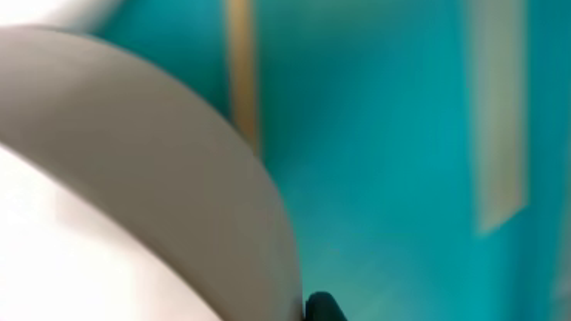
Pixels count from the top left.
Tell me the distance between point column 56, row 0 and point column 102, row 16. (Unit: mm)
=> 14 millimetres
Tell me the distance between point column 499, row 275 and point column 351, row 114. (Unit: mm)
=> 78 millimetres
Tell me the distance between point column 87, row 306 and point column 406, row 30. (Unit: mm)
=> 122 millimetres
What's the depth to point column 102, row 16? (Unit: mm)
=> 158 millimetres
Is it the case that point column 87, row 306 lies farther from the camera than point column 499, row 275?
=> no
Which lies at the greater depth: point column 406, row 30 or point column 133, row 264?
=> point column 406, row 30
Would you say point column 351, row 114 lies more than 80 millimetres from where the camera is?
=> yes
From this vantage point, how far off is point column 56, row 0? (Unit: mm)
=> 155 millimetres
